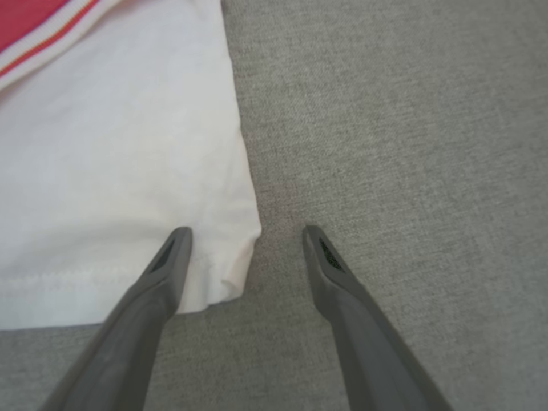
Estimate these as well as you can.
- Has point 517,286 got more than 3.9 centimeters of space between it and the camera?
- Yep
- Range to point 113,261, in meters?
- About 0.095 meters from the camera.
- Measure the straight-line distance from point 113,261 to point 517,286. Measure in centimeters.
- About 14.1 centimeters.
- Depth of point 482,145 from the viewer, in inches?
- Maybe 4.2 inches.
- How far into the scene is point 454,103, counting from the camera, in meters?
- Depth: 0.112 meters.
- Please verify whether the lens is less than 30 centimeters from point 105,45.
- Yep
